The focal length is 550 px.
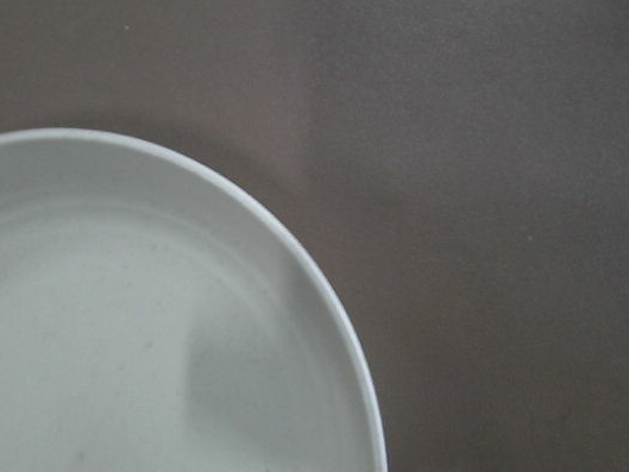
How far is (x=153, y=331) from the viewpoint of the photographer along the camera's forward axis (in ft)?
0.60

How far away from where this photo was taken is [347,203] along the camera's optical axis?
180 millimetres

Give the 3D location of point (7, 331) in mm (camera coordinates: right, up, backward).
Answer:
(-103, -32, -187)

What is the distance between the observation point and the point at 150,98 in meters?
0.19

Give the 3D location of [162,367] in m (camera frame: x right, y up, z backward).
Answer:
(-0.050, -0.043, -0.181)

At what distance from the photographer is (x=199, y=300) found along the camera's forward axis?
18.1 cm

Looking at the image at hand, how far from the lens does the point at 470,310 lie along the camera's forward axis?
6.80 inches

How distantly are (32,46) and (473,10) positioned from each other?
0.15 m

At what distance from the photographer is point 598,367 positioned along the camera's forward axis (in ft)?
0.55

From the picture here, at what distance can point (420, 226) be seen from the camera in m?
0.18

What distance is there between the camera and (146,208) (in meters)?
0.18

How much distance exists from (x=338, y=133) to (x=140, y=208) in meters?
0.07

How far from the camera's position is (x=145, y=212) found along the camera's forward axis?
0.18 metres

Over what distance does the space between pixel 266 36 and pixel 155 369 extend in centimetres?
11.7

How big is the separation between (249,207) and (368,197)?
39mm

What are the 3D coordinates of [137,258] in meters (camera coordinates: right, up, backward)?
(-0.058, -0.007, -0.183)

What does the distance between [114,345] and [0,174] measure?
65mm

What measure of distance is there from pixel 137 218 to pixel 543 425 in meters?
0.14
